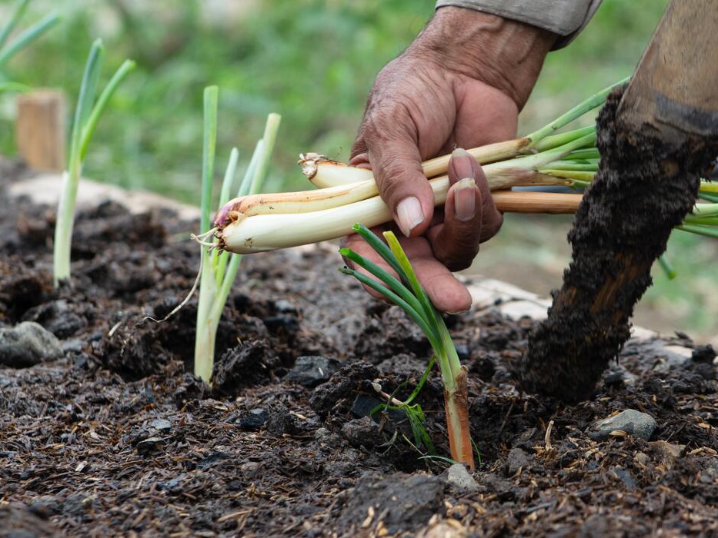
Quick one: depth of the green onion at column 214, row 257? Report lengths in centimetres. Roughly 82.3 centimeters.
Depth-wise, which is further back, the bundle of onion seedlings at column 504, row 174 or the wooden stake at column 42, row 130? The wooden stake.
Measure the straight-line distance from the green onion at column 214, row 257 to the wooden stake at column 42, row 130. Report lengths in centimetres. Roughly 63.5 centimeters.
